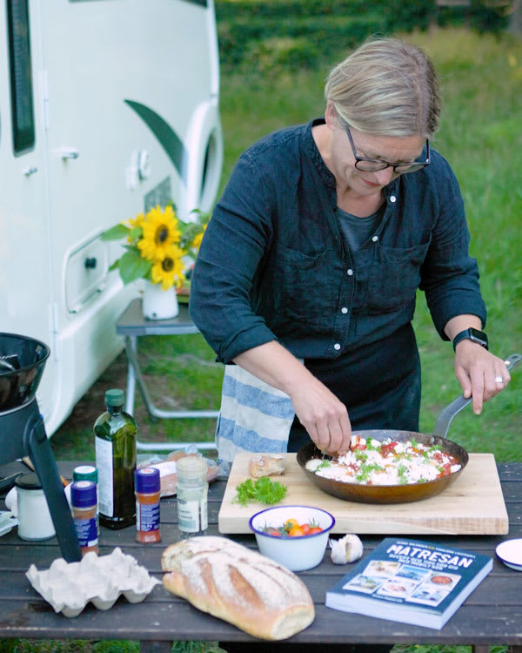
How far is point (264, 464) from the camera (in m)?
2.24
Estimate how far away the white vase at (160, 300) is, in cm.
430.9
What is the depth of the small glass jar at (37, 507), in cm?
205.1
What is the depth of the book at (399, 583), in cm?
175.9
